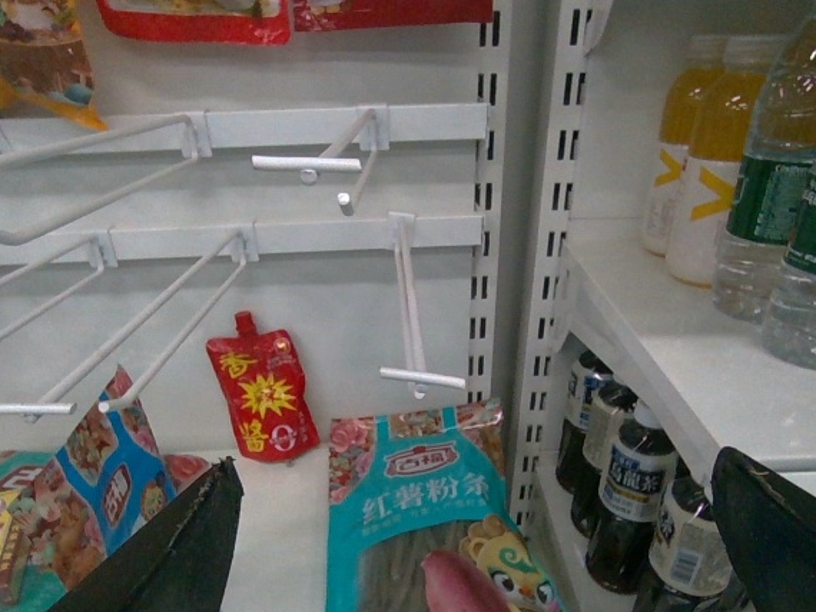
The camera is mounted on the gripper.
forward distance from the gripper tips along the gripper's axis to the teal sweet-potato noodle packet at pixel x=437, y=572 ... 23.6 centimetres
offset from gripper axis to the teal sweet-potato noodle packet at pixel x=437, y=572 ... 0.6 centimetres right, 31.1 centimetres down
